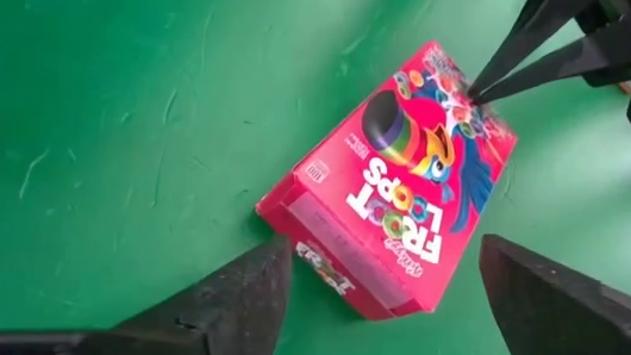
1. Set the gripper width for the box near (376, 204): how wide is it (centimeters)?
6.8 centimeters
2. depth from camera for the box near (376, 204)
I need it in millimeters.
135 millimeters
